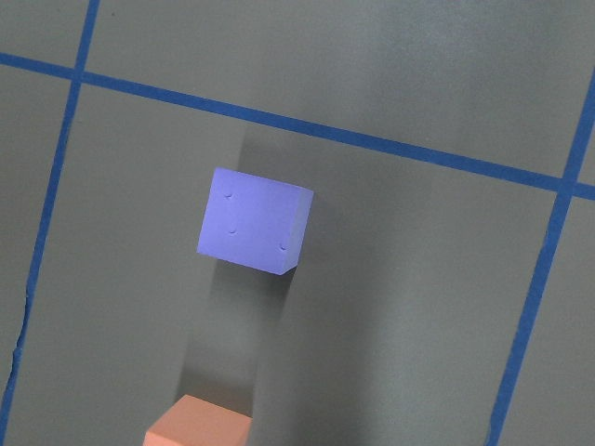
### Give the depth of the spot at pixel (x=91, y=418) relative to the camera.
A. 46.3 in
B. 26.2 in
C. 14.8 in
C

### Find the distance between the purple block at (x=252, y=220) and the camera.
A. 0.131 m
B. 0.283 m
B

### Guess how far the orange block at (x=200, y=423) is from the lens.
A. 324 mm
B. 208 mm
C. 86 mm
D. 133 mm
A

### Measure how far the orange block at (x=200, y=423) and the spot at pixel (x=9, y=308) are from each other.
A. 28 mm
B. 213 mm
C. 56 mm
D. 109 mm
B

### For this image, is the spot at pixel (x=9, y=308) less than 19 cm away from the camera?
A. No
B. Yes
A

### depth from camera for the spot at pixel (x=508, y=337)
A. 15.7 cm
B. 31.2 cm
B

